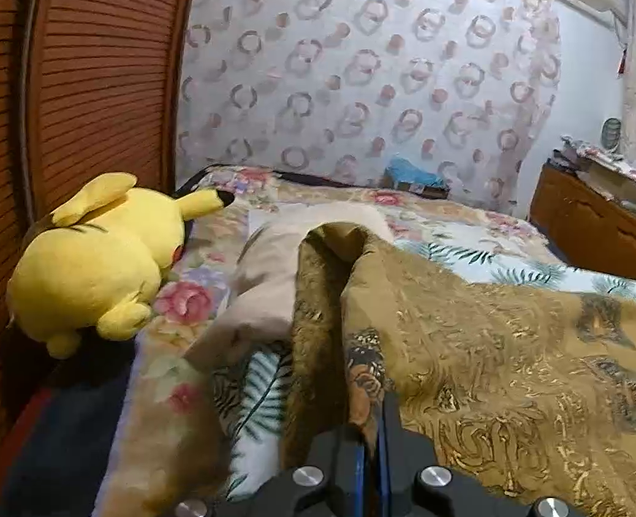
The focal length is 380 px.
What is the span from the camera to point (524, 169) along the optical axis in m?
2.143

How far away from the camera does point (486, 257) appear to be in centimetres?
46.1

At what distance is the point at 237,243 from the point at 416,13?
1710 millimetres

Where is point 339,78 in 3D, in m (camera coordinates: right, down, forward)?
(0.087, -1.001, 1.919)

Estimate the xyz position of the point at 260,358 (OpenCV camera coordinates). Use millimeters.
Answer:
(-42, 69, 260)

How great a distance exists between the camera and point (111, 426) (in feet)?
1.367

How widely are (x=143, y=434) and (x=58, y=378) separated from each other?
0.188 m

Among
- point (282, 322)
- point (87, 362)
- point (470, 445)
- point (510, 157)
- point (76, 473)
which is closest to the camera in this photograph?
point (470, 445)

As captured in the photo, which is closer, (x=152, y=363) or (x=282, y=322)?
(x=282, y=322)

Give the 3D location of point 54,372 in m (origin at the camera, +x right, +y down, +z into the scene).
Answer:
(-0.427, 0.160, 0.472)

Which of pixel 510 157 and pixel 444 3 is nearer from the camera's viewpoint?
pixel 444 3

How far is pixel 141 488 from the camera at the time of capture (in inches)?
13.85

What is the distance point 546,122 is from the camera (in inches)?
77.69

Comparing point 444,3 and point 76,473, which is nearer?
point 76,473

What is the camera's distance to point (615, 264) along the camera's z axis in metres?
1.422

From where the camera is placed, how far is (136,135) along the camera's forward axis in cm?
92.9

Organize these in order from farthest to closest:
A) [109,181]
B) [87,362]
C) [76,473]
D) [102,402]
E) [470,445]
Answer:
1. [109,181]
2. [87,362]
3. [102,402]
4. [76,473]
5. [470,445]

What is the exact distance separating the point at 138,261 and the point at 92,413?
23.6 cm

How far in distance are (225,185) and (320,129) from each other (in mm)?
940

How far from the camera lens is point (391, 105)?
199.1 cm

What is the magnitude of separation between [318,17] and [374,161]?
913 mm

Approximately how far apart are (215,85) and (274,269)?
6.379ft

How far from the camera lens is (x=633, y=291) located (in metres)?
0.456
